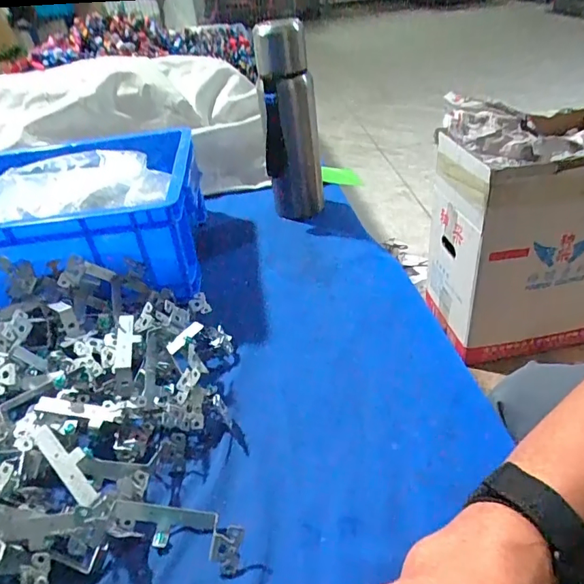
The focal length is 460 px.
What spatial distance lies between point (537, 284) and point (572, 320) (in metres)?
0.20

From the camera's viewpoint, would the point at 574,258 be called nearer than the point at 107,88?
No

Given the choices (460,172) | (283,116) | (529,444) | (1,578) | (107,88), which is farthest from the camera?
(460,172)

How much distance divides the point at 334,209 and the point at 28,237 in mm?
398

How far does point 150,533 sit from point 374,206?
6.992 feet

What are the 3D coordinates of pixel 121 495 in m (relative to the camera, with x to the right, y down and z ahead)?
(-0.119, 0.142, 0.323)

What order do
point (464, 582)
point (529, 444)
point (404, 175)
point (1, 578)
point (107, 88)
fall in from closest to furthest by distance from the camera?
point (464, 582)
point (529, 444)
point (1, 578)
point (107, 88)
point (404, 175)

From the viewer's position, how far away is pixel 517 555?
217 mm

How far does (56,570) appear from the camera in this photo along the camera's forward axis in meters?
0.30

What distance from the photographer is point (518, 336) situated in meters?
1.20

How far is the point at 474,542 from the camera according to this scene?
230mm

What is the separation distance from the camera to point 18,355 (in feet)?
1.37

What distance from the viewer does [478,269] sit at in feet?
3.54

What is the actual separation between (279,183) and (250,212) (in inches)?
2.59

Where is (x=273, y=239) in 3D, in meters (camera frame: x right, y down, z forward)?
(-0.026, -0.076, 0.671)

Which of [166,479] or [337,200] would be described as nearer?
[166,479]

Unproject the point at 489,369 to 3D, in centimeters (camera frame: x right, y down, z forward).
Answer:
(53.5, 21.2, 125.6)

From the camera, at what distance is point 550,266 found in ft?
3.52

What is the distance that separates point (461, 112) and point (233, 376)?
40.16 inches

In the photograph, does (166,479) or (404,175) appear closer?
(166,479)

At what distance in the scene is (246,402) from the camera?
1.329 ft

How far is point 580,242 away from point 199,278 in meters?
0.91

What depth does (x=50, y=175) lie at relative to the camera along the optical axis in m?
0.57
